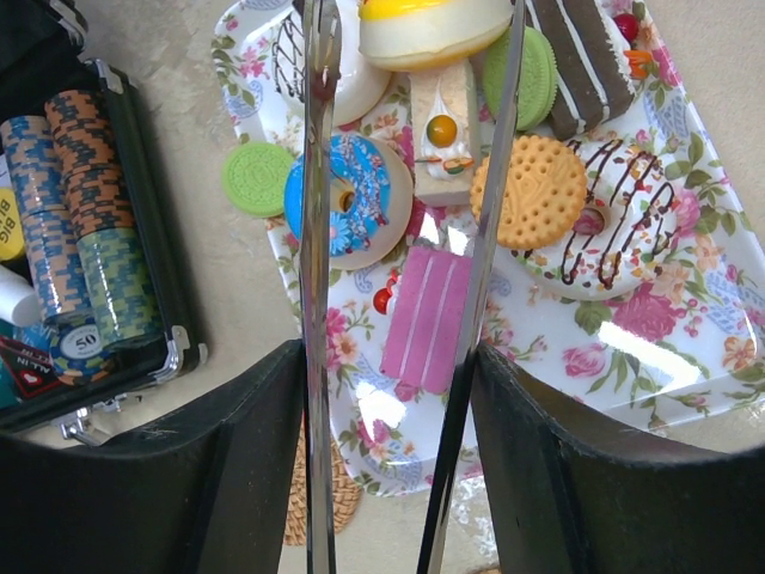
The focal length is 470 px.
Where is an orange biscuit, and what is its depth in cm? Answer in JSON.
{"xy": [545, 190], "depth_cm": 18.8}
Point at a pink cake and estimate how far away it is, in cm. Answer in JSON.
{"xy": [421, 346], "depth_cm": 22.1}
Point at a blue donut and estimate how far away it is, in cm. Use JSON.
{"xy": [360, 170], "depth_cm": 22.6}
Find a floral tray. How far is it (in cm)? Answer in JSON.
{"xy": [667, 353], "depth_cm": 21.1}
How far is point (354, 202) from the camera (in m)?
0.231
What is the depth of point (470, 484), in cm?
24.3
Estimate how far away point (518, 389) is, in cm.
10.0
